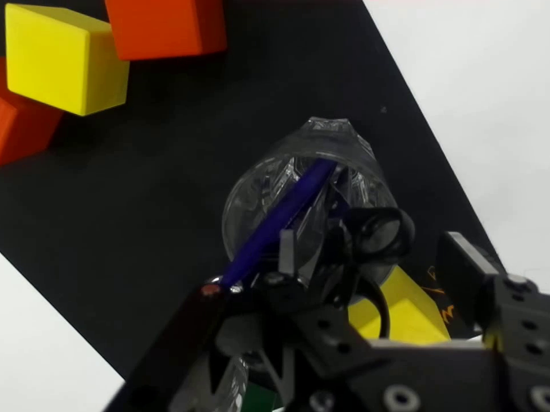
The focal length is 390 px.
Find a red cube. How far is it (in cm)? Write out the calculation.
Pixel: (161, 27)
Edge pixels: (112, 30), (225, 30)
Apparent span = 225 - 112 = 113 px
Physical span ≈ 6.4 cm
Distance = focal length * physical span / apparent span = 390 * 6.4 / 113 = 22.1 cm
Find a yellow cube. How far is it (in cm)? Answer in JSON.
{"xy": [66, 70], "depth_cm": 22.6}
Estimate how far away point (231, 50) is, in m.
0.26
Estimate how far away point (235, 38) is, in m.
0.25
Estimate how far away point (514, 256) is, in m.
0.29
